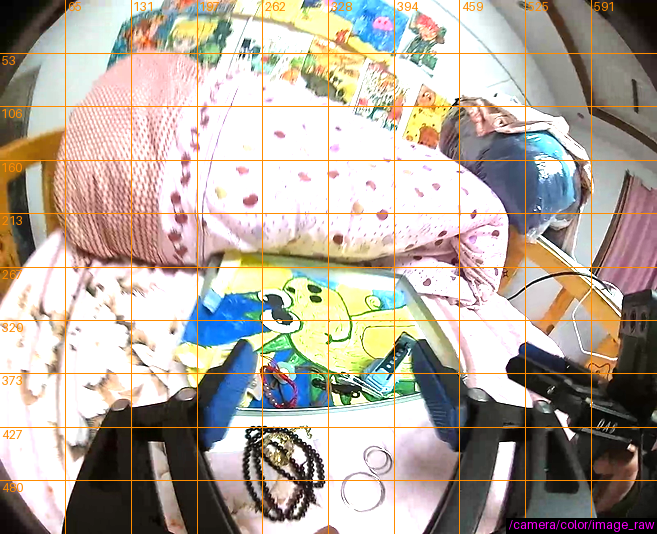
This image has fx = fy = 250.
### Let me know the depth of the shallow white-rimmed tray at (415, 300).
442 millimetres

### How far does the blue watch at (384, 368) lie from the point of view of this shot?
272 millimetres

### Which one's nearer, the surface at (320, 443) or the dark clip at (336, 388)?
the surface at (320, 443)

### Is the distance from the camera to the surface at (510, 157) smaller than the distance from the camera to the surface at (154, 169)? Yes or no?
no

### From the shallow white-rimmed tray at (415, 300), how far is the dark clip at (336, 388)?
240 millimetres

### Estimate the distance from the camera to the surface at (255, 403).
226 millimetres

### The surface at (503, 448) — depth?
226 millimetres

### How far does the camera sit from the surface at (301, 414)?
230 millimetres

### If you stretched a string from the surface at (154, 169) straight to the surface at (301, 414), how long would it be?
340 millimetres

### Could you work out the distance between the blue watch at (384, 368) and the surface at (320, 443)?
112 millimetres

